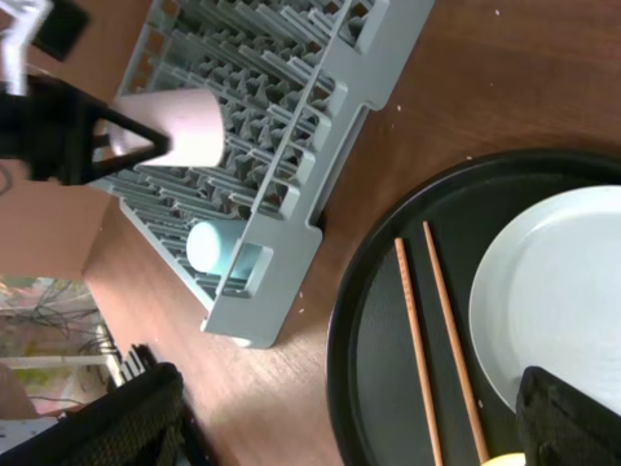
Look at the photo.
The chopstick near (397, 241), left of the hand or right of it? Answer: Looks like right.
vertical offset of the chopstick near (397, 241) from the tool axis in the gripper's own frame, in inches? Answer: Go 4.4 inches down.
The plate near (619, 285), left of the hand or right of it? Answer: Looks like right.
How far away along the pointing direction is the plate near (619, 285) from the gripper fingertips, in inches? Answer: About 7.5 inches, forward only.
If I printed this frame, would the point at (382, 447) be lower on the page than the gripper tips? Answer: Yes.
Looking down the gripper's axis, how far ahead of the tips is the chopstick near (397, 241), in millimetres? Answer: Roughly 309 millimetres ahead of the tips.
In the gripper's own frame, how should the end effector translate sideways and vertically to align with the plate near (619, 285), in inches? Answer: Move the gripper 7.7 inches right and 3.5 inches down.
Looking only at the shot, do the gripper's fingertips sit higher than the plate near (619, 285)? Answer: No.
